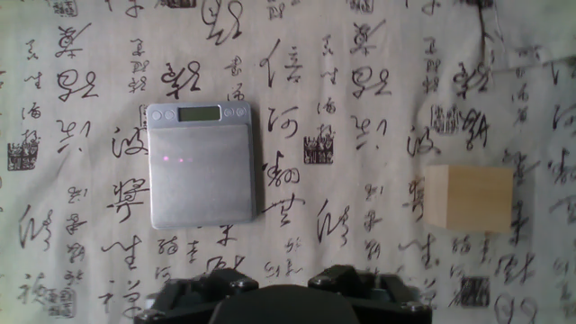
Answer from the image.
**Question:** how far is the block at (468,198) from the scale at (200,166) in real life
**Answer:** 25.5 centimetres.

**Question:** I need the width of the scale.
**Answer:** 10.2 centimetres.

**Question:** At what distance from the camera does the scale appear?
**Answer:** 40.4 centimetres.

